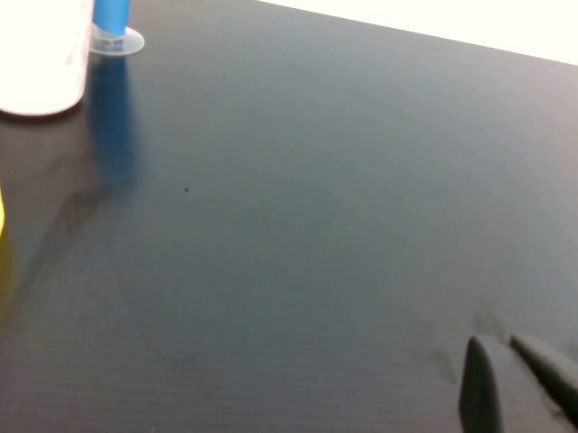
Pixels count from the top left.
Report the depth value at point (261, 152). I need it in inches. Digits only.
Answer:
14
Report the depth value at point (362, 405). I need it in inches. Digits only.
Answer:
9
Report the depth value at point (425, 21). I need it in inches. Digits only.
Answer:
24
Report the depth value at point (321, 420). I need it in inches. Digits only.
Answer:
9
